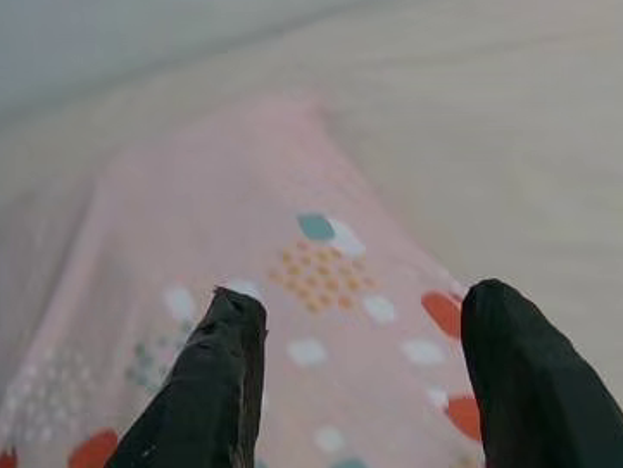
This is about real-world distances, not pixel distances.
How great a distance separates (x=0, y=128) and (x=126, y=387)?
0.61 m

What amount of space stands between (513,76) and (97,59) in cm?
50.0

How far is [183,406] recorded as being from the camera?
75 mm

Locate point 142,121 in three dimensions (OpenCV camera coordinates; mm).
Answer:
(-198, -131, 819)

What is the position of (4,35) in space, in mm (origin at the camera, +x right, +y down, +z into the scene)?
(-357, -230, 807)

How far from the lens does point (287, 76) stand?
84.8 centimetres

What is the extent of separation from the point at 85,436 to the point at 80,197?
0.20 meters

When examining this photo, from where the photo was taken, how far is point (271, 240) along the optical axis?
42.9 centimetres

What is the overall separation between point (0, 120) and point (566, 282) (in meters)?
0.68

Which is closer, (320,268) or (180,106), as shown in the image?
(320,268)

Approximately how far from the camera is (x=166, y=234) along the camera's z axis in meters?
0.44

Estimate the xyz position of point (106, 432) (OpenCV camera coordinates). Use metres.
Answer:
(-0.102, 0.099, 0.343)

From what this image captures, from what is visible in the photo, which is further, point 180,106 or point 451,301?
point 180,106

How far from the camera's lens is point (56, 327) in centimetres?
40.5

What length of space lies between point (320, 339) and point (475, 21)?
0.65m

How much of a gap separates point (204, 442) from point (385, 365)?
296 millimetres

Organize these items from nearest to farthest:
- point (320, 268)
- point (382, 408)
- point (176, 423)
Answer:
1. point (176, 423)
2. point (382, 408)
3. point (320, 268)

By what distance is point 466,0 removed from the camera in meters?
0.94

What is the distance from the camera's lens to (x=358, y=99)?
0.80 m

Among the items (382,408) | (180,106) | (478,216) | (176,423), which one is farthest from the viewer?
(180,106)

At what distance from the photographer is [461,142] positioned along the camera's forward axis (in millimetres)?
731

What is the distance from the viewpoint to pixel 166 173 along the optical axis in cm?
49.6

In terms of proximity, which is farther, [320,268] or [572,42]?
[572,42]
